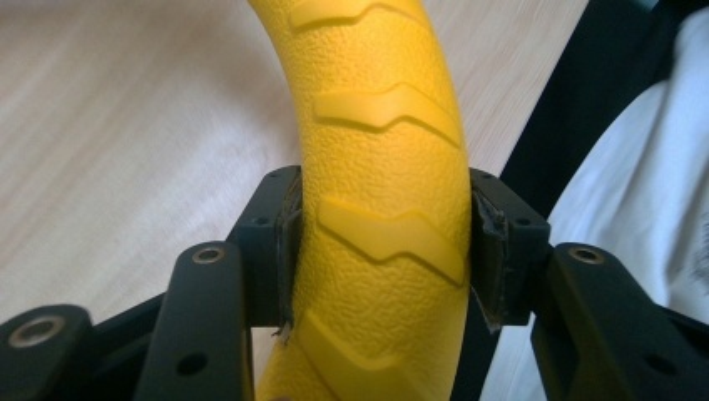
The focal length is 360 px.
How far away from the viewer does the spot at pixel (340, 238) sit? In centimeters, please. Approx. 8.1 centimeters
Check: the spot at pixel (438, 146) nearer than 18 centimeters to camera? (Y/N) Y
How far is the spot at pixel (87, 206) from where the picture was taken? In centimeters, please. Approx. 14.7 centimeters
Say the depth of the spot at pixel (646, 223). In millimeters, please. Approx. 194 millimeters
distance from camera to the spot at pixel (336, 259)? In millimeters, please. Approx. 81 millimeters
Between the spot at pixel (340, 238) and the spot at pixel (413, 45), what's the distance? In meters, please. Approx. 0.050 meters
